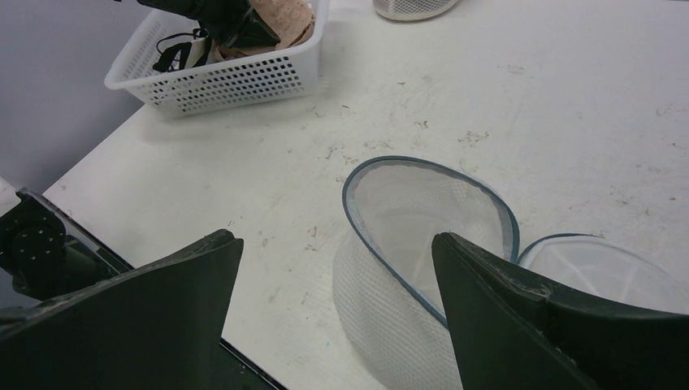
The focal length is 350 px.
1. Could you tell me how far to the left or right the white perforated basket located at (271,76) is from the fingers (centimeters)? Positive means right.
-9.8
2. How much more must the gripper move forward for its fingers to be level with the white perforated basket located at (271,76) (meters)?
0.377
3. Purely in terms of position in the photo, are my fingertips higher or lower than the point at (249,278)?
higher
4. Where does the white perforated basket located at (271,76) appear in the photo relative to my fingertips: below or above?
above
